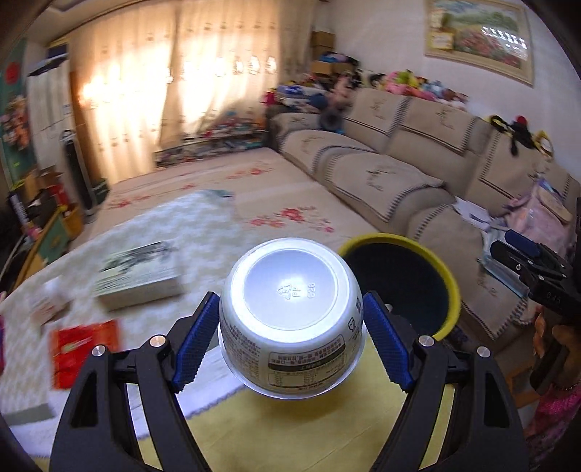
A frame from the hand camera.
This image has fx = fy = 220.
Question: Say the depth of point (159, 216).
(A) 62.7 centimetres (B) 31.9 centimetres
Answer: B

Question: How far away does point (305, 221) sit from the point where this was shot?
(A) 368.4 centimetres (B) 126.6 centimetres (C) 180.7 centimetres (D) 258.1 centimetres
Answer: B

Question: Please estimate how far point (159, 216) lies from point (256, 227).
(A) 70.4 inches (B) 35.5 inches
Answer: B

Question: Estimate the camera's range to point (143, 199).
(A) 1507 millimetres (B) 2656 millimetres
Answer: A

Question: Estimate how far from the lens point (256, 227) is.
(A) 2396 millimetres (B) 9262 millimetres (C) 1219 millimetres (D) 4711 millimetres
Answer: C

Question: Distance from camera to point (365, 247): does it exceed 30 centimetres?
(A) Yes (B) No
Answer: A

